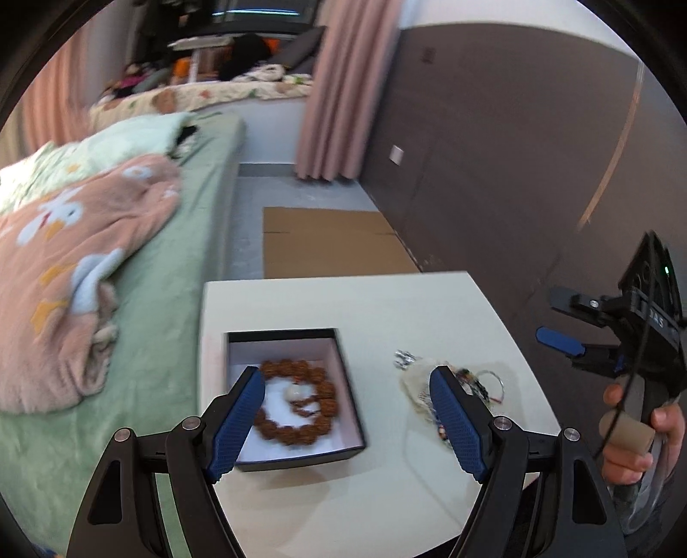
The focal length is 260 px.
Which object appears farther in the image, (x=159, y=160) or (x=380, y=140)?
(x=380, y=140)

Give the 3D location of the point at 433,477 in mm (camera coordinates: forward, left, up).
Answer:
(212, -89, -181)

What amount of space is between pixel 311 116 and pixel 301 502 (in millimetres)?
1603

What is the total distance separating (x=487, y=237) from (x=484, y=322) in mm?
544

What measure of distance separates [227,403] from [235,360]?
165mm

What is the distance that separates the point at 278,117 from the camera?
51.49 inches

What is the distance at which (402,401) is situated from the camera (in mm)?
271

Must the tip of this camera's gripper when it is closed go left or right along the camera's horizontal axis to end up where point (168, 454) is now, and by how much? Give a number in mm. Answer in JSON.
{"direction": "left", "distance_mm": 52}

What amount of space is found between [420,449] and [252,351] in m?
0.197

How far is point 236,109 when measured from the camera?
3.868ft

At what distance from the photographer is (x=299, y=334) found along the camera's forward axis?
24.1 cm

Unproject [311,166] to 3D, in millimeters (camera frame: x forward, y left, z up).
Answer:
(1496, 215, 820)

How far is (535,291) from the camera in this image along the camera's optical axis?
628 millimetres

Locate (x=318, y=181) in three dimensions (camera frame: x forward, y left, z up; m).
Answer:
(1.664, 0.184, 0.792)

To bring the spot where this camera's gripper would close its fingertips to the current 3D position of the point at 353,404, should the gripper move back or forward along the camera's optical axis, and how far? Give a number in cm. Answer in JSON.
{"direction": "forward", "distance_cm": 7.2}

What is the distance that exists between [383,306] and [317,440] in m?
0.203

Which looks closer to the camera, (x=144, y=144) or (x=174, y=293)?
(x=174, y=293)

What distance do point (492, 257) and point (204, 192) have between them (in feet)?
2.832

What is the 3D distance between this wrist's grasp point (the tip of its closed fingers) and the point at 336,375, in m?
0.113

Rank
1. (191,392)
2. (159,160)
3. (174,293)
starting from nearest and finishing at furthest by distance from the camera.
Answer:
1. (191,392)
2. (174,293)
3. (159,160)

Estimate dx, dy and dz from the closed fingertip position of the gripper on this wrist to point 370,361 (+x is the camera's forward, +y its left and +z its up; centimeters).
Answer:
(16.9, -2.9, -3.9)

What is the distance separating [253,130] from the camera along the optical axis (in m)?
1.322

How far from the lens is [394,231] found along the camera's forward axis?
4.515 ft

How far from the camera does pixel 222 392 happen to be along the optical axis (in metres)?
0.231

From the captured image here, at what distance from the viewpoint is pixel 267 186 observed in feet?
4.856

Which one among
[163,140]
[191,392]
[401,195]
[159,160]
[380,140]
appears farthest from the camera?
[380,140]

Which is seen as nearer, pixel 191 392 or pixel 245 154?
pixel 191 392
